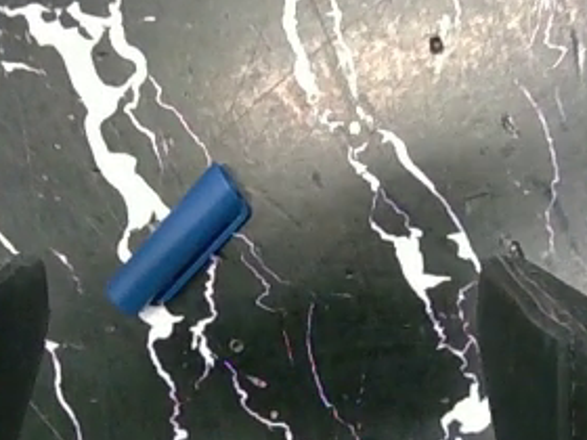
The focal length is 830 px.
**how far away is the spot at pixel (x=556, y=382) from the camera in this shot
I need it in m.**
Around 0.108 m.

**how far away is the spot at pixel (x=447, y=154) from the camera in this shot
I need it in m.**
Around 0.198 m.

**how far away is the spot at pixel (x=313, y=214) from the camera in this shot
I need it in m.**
Around 0.202 m.

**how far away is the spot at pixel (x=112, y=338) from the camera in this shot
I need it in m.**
Around 0.210 m.

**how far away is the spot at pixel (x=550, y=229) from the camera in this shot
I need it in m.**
Around 0.197 m.

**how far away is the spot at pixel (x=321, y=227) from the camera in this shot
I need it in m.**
Around 0.202 m.

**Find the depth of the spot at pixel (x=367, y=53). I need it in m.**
About 0.198 m.

